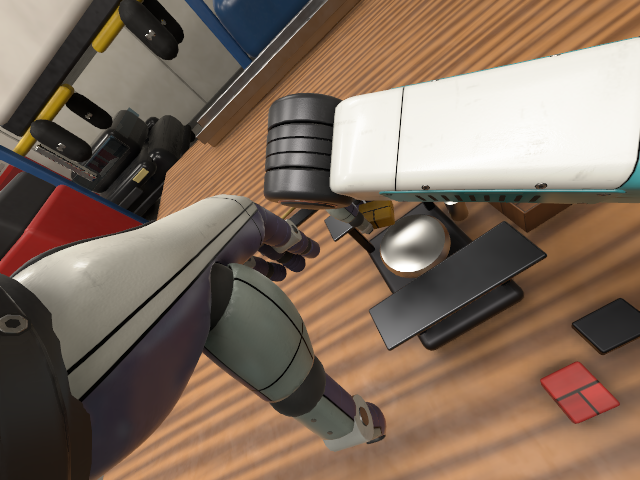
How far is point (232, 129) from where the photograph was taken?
1.51 meters

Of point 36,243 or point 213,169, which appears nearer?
point 213,169

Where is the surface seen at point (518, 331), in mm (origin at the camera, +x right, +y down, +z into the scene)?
(271, 125, 374)

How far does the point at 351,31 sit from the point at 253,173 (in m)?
0.77

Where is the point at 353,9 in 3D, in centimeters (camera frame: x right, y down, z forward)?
(16.0, -110.2, 131.1)

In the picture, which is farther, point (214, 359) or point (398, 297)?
point (398, 297)

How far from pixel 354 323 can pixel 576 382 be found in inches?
12.26

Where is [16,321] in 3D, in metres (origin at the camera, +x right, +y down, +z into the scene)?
(-0.044, 0.012, 0.040)

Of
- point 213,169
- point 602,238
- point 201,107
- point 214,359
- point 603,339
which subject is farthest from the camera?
point 201,107

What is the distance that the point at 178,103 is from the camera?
231.22 inches

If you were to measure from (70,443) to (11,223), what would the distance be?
2.91 meters

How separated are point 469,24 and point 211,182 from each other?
1.14m

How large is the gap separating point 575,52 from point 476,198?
7.1cm

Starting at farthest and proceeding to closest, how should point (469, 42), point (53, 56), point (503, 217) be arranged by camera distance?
point (53, 56) → point (469, 42) → point (503, 217)

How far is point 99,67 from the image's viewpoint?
16.833 feet

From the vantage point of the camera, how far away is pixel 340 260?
0.62 metres

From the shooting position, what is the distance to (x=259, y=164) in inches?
43.51

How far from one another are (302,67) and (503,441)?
59.70 inches

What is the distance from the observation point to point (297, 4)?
260.7 centimetres

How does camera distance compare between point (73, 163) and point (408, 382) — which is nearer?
point (408, 382)

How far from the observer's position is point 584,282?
1.176 feet

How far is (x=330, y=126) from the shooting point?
0.18 metres

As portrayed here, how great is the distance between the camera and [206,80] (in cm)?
574.8
